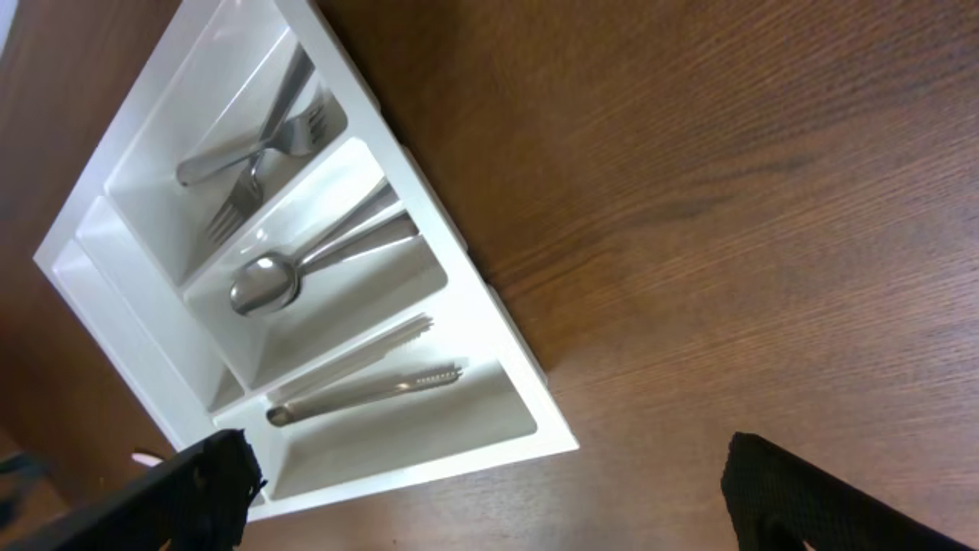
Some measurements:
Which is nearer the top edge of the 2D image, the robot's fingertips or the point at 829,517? the robot's fingertips
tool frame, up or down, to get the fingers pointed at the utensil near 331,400 down
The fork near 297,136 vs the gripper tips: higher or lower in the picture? higher
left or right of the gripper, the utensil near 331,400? left
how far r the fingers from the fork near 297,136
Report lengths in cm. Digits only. 30
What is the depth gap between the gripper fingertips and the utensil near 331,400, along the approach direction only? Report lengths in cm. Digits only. 27
